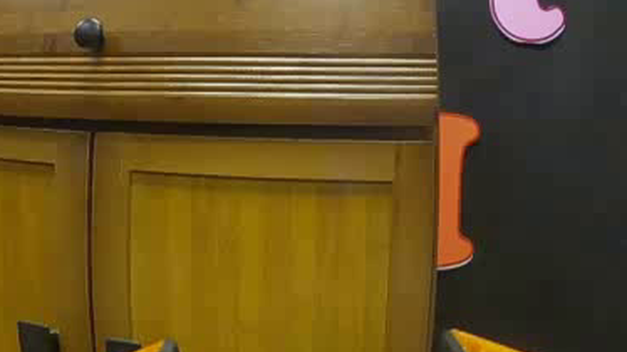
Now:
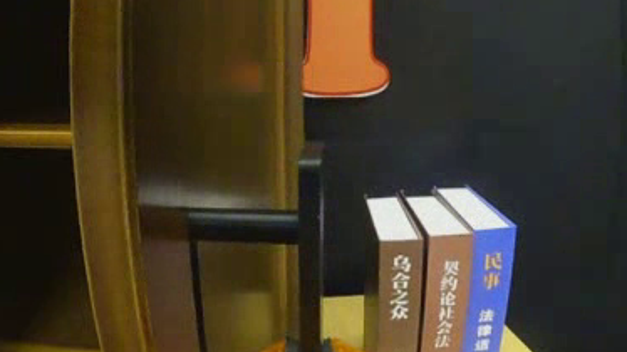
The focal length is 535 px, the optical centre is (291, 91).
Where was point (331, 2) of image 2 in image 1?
hidden
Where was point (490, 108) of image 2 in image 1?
[566, 273]
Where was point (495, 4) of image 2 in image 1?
[576, 174]
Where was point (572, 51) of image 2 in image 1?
out of view
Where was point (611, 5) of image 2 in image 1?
out of view
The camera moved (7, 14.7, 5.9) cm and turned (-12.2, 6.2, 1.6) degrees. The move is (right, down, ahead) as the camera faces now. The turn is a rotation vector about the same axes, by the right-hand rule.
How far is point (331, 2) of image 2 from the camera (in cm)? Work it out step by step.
Match in image 1: hidden, so can't triangulate
Depth ~ 93.0 cm
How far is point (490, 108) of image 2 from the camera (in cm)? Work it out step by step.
Match in image 1: (566, 273)
Lens distortion: too large to triangulate
Depth ~ 93.3 cm
